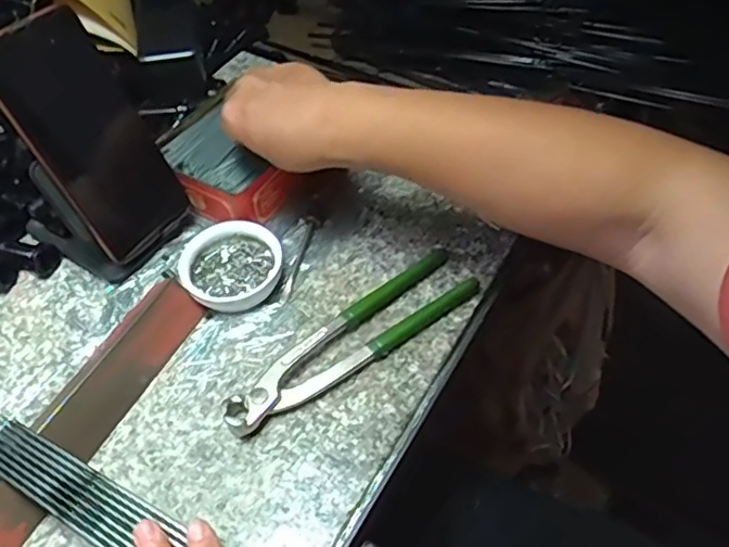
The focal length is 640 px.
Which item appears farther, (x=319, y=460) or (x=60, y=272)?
(x=60, y=272)

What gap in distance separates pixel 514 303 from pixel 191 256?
60.1 cm

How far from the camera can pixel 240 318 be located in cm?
47.0

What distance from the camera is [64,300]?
1.599 feet

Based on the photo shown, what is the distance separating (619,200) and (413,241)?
19.0 centimetres

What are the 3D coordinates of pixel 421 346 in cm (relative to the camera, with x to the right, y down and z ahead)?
(4.0, 5.1, 45.1)

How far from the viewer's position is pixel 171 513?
0.38 metres

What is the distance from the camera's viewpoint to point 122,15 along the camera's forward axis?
611 millimetres

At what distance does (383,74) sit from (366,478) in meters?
0.47

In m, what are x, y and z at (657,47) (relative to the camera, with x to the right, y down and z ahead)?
(0.277, -0.213, 0.606)

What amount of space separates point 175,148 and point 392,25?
0.29 meters

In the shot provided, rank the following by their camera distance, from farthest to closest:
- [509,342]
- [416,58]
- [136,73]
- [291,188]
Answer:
[509,342]
[416,58]
[136,73]
[291,188]

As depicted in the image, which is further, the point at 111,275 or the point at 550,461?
the point at 550,461

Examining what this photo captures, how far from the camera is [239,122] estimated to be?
1.470 ft

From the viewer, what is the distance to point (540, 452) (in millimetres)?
1003

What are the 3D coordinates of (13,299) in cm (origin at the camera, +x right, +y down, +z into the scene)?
(-26.8, 1.9, 49.0)

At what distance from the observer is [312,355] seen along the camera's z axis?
1.469 feet

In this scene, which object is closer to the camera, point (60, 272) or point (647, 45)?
point (60, 272)

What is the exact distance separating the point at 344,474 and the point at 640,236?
8.79 inches

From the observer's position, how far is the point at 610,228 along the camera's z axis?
0.36 metres

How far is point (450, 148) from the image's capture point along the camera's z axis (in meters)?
0.38

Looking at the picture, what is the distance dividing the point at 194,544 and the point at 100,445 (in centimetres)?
10.3

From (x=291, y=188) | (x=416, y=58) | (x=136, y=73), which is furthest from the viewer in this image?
(x=416, y=58)
